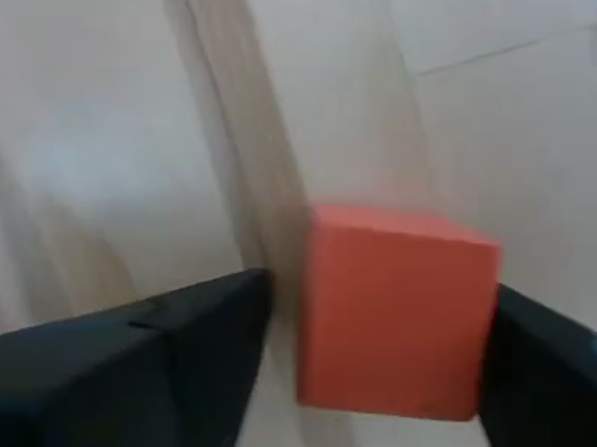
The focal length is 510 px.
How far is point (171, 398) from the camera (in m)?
0.06
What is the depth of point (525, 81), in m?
0.11
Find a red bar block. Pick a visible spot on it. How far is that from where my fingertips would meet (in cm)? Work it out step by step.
Where the fingertips would meet: at (349, 293), depth ~ 11.0 cm
Red bar block: at (400, 296), depth ~ 7.8 cm
Forward = object depth - fingertip depth = 7.8 - 11.0 = -3.2 cm
Right of the fingertips ~ 0.5 cm
Down from the fingertips ~ -0.5 cm
Total distance = sqrt(forward**2 + right**2 + down**2) = sqrt((-3.2)**2 + 0.5**2 + (-0.5)**2) = 3.3 cm
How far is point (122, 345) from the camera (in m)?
0.06
